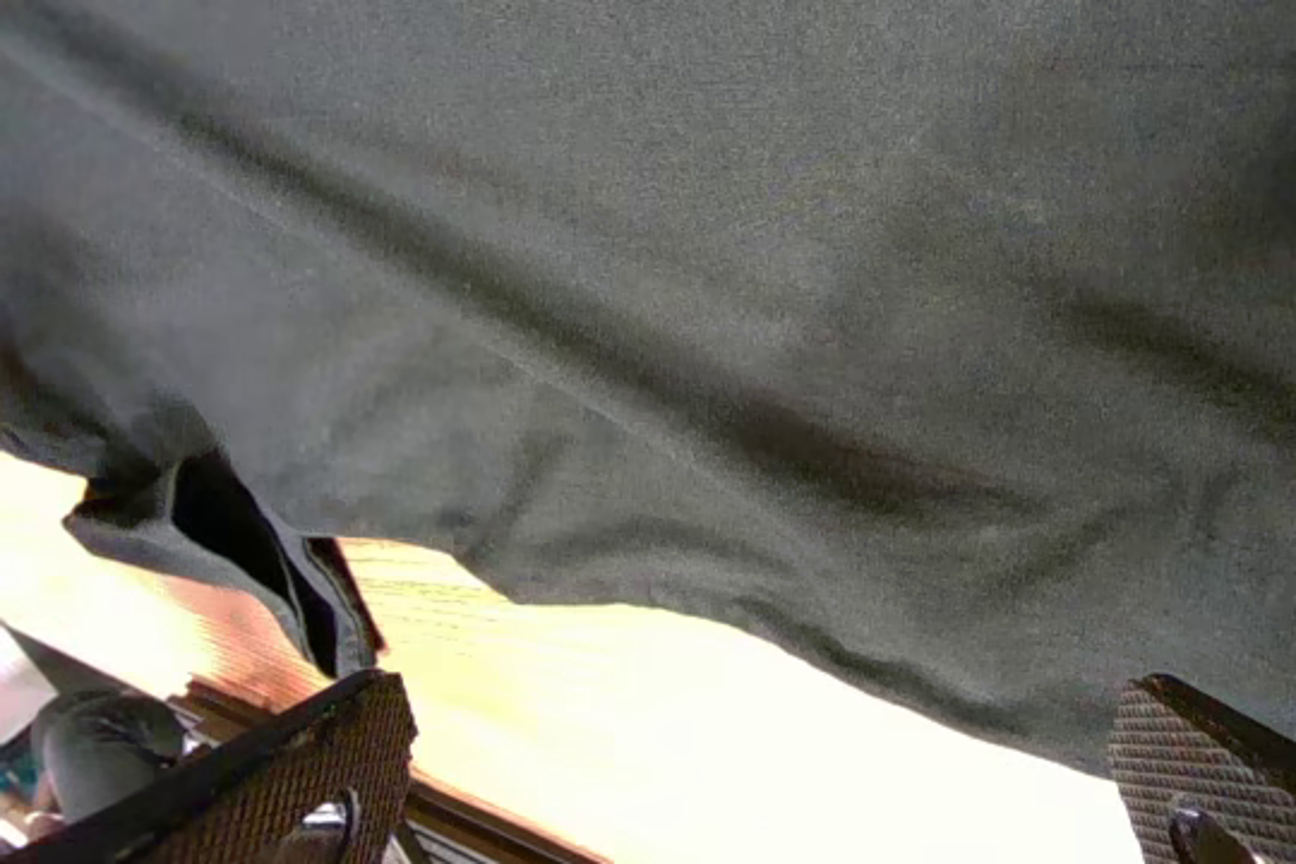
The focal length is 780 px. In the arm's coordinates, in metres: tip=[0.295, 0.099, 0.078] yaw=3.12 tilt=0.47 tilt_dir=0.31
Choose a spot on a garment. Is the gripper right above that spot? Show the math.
Garment: at (942, 339)
Going straight down, the gripper lands at: (946, 389)
Offset right in the picture ≈ -0.002 m
Offset up in the picture ≈ 0.011 m
Picture right, in the arm's axes = (cos(yaw), sin(yaw)) = (cos(3.12), sin(3.12)) = (-1.000, 0.022)
Picture up, in the arm's axes = (-sin(yaw), cos(yaw)) = (-0.022, -1.000)
Move = offset right × picture right + offset up × picture up = -0.002 × (-1.000, 0.022) + 0.011 × (-0.022, -1.000) = (0.002, -0.011) m
Goal = tip + move = (0.295, 0.099) + (0.002, -0.011) = (0.297, 0.088) m
Distance to move = √(0.002² + (-0.011)²) = 0.011 m
Lined up (within 0.02 m)? 0.011 < 0.02, so yes
